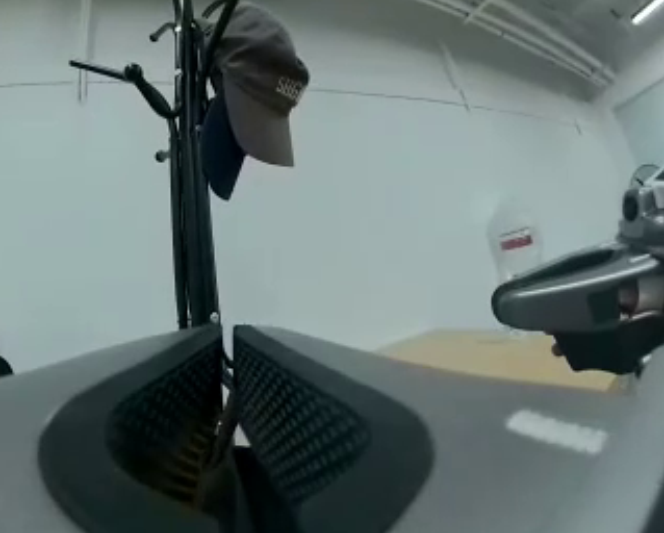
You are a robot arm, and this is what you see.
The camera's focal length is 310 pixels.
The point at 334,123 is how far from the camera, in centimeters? 161 centimetres.
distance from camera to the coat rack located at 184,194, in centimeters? Around 35 centimetres.
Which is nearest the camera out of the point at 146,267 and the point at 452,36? The point at 146,267.
